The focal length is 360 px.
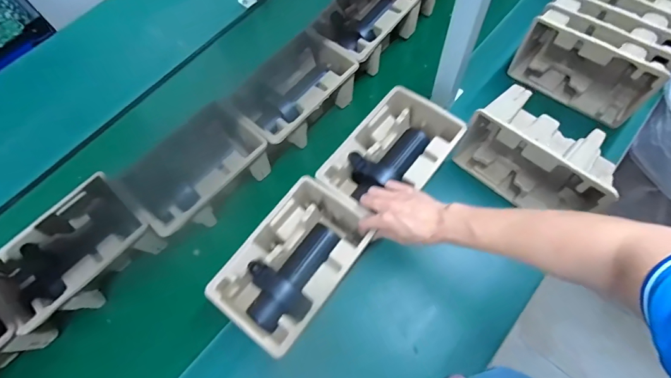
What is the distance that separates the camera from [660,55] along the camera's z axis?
580 mm

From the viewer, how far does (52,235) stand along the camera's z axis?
1.918 feet

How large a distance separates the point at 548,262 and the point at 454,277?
0.869ft

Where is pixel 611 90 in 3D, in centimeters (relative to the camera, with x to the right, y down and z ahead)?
(51.0, -18.3, 66.9)

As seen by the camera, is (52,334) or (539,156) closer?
(539,156)

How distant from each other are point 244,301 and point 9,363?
1.335ft

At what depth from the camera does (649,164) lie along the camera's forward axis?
751mm

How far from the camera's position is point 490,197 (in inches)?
25.92

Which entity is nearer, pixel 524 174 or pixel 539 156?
pixel 539 156

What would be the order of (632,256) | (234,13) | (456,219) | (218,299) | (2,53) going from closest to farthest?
(632,256) < (456,219) < (218,299) < (234,13) < (2,53)

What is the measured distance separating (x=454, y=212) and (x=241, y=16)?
2.483 feet

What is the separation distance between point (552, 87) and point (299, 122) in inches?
19.99

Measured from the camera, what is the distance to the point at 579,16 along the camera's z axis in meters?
0.624

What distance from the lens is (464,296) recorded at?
607 mm

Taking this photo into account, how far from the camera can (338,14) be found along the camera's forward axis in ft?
2.381

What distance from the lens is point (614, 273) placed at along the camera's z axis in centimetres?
30.7

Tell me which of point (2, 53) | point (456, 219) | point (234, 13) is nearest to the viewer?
point (456, 219)

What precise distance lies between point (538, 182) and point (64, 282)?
0.765m

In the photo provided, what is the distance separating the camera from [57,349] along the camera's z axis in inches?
24.82

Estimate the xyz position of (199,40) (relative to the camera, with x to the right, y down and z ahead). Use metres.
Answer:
(-0.341, -0.375, 0.912)

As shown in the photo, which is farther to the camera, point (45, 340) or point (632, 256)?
point (45, 340)

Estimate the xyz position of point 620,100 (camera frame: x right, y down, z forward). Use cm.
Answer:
(53.1, -16.5, 67.4)

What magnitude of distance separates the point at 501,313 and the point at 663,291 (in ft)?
1.190
